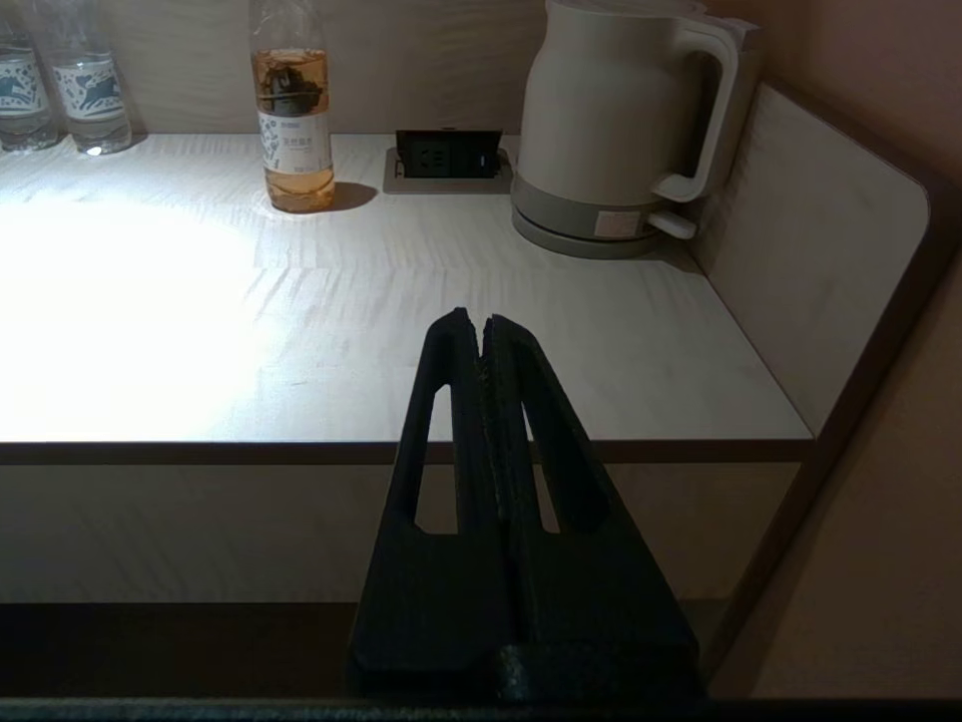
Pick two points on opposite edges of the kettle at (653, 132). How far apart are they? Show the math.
Physical size ≈ 16.9 cm
Edges: (524, 102), (733, 152)
Size in the image = √((733 − 524)² + (152 − 102)²) = 215 px
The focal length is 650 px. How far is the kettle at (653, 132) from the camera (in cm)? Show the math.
Depth = focal length × physical size / size in the image = 650 × 16.9 / 215 = 51.1 cm
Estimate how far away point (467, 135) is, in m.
0.690
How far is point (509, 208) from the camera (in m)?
0.626
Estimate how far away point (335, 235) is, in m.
0.581
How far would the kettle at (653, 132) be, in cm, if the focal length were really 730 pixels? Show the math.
Depth = focal length × physical size / size in the image = 730 × 16.9 / 215 = 57.4 cm
